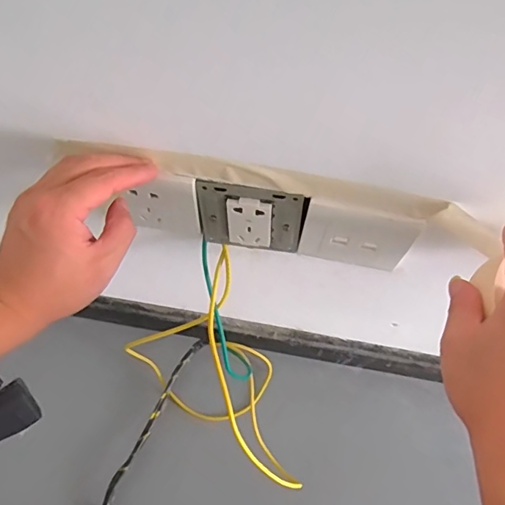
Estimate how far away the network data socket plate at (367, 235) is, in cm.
38.0
